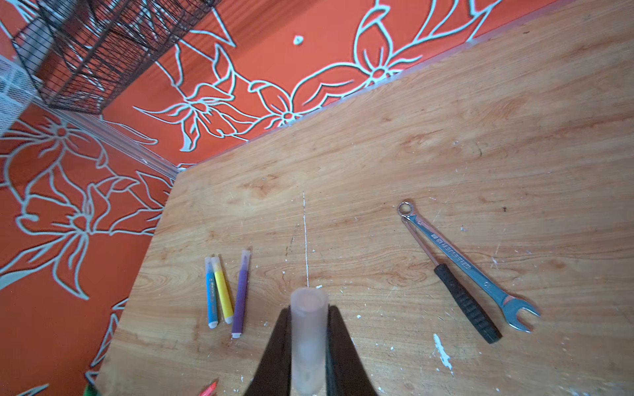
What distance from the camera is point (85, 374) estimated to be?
1.750 ft

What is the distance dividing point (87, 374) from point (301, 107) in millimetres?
801

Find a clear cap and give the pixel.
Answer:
(307, 339)

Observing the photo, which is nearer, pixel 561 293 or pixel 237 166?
pixel 561 293

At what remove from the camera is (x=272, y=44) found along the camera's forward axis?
1.419 feet

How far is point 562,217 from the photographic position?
224 millimetres

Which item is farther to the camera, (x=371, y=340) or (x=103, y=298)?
(x=103, y=298)

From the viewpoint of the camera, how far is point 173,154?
73.9 cm

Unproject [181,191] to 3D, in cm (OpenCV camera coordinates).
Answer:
(-40.6, -0.1, 70.5)

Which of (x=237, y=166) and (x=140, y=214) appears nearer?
(x=237, y=166)

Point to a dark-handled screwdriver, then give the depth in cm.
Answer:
[463, 301], 22.1 cm

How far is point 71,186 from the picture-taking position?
57.8 centimetres

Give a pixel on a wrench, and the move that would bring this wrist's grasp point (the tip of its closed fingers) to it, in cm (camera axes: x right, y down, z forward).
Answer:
(470, 267), offset (17.6, 2.7, 14.7)

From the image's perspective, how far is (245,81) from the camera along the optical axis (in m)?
0.503

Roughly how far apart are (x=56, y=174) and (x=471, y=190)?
88.8 centimetres

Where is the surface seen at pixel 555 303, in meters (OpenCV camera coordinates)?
(0.224, 0.095, 0.202)

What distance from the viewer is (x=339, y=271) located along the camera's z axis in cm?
32.1

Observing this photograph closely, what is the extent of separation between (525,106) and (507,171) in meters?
0.094

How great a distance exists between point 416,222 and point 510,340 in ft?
0.437

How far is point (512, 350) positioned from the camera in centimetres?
20.3
